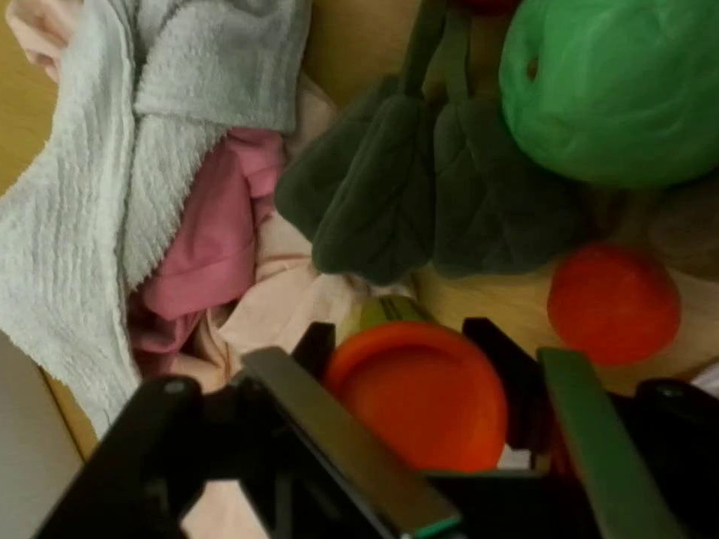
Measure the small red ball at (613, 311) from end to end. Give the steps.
Real size: about 4.5 cm
Edge pixels: (600, 365), (629, 249)
Size in the image = sqrt((629 - 600)^2 + (365 - 249)^2) = 120 px
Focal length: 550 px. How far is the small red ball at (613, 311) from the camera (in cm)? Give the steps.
Distance = focal length * real size / size in the image = 550 * 4.5 / 120 = 20.6 cm
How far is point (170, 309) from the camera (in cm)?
26.8
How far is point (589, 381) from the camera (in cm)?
12.2
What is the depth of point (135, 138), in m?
0.235
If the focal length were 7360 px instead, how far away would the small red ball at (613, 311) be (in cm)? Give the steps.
Distance = focal length * real size / size in the image = 7360 * 4.5 / 120 = 276.0 cm
